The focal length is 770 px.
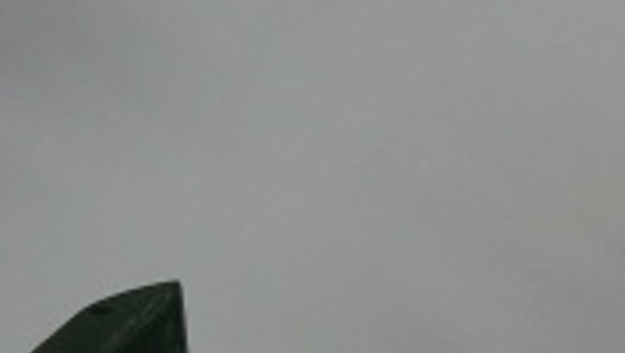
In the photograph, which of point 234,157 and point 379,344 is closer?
point 379,344

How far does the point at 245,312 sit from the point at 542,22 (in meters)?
0.169

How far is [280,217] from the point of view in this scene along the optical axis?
0.249 meters

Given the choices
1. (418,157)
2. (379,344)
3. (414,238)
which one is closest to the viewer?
(379,344)

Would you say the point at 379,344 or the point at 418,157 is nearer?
the point at 379,344

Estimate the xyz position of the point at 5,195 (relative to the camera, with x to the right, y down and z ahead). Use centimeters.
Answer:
(-9.7, 0.7, 26.3)

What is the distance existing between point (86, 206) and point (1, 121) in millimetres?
52

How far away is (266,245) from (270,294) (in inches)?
0.72

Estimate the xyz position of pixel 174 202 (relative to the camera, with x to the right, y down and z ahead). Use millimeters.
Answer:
(-43, 9, 256)

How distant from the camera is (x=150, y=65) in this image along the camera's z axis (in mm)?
300

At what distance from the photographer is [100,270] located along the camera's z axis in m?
0.241

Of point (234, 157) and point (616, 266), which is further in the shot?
point (234, 157)

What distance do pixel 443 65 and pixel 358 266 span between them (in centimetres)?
9.7

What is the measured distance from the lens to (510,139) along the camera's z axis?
265 millimetres

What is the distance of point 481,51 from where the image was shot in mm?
296

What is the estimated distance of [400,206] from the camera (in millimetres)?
249

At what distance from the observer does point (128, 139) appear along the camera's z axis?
27.6 cm

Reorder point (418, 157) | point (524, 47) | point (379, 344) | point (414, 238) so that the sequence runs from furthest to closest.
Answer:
point (524, 47) → point (418, 157) → point (414, 238) → point (379, 344)

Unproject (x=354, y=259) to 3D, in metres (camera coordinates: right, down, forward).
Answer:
(0.014, 0.026, 0.237)

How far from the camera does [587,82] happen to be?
0.281 m

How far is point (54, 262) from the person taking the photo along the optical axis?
9.59 inches

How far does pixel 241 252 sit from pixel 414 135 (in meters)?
0.074

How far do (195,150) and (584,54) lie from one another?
0.150 metres
